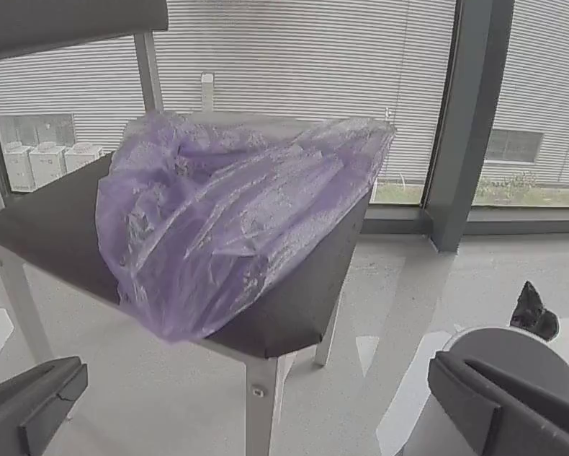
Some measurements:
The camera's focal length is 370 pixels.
Camera-to-surface at (315,434) range? A rough figure will do. Write numbers in words.
sixty centimetres

Checking: how far is the surface at (81,409) from my camera right now? A rough figure will do. Write numbers in words.
fifty-eight centimetres

Tell me the distance from the camera to the surface at (272,247). A rough figure will do. Write numbers in words.
twenty-six centimetres

